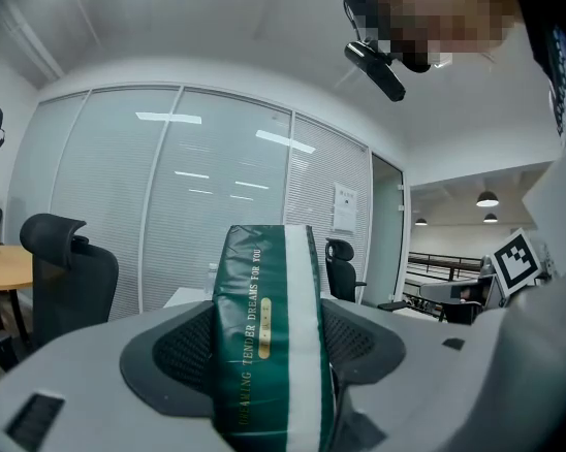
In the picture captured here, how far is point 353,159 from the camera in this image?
5.536ft

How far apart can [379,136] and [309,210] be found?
171.7cm

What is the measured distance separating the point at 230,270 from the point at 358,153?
210.8cm

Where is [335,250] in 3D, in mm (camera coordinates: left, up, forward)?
(-405, -186, 1184)

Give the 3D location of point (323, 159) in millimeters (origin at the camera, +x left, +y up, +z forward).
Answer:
(-422, 674, 1511)

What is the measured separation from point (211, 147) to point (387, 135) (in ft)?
8.243

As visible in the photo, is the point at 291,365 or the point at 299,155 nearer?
the point at 291,365

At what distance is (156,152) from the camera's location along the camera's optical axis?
3.027ft

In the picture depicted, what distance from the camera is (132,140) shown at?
0.835m

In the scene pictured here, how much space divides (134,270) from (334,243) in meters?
1.534

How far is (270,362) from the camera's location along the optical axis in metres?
0.062

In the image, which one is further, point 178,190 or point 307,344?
point 178,190

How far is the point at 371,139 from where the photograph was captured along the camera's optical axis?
1855 mm

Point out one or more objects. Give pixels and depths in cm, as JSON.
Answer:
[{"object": "pack", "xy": [274, 348], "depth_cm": 6.6}]

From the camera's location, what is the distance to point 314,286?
87mm

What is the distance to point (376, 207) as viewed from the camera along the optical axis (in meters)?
2.257

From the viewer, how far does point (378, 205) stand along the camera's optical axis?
2.263m

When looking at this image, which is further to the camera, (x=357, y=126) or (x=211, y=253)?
(x=357, y=126)
